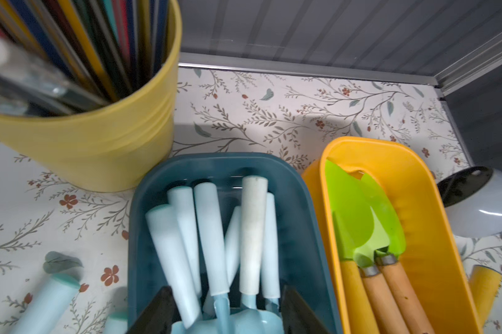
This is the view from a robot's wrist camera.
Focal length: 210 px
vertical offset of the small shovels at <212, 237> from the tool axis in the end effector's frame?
down: 4.8cm
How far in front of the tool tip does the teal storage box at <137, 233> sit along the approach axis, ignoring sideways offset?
6.1cm
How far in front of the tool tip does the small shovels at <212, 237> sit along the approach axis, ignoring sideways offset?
9.0cm
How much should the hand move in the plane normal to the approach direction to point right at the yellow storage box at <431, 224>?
right: 24.5cm; down: 6.9cm
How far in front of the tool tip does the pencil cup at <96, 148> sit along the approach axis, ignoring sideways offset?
3.3cm
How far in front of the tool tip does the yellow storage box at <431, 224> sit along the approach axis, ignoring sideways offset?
13.6cm
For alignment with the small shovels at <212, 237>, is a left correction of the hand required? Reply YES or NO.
YES
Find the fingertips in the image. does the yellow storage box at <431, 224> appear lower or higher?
higher
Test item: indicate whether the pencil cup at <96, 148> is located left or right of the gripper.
left
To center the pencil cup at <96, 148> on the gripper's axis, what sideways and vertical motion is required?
left: 6.2cm; up: 5.5cm
